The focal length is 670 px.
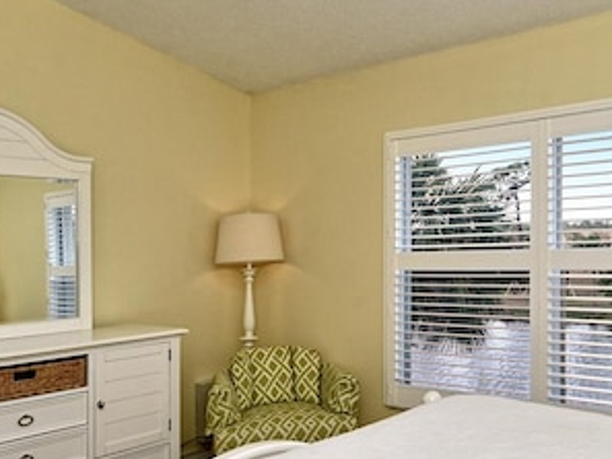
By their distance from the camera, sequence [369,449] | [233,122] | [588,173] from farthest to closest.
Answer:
[233,122] > [588,173] > [369,449]

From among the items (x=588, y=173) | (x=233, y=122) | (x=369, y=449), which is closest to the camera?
(x=369, y=449)

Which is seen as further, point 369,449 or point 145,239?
point 145,239

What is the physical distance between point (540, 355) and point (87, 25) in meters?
2.88

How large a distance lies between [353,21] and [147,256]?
1.71 meters

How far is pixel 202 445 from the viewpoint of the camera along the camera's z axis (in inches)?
158

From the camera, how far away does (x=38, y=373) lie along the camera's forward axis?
2.90 m

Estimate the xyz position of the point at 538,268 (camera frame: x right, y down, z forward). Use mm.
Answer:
(1125, 192, 3176)

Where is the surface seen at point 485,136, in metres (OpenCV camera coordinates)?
(0.92, -0.47, 3.41)

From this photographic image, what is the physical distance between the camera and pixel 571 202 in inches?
122

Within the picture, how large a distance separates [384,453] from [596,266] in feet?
5.46

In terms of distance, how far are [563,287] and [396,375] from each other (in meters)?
1.08

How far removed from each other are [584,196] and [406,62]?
4.12ft

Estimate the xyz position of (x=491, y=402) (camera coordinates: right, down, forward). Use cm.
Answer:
(68, 64, 240)

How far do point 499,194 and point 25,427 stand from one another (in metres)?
2.44

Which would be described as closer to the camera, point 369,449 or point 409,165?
point 369,449

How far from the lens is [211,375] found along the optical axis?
4.16 meters

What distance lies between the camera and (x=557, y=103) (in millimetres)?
3161

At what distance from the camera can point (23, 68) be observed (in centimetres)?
342

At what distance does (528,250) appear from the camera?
3.22m

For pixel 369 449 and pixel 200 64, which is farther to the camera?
pixel 200 64

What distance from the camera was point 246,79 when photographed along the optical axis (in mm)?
4245

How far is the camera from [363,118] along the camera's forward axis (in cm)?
391
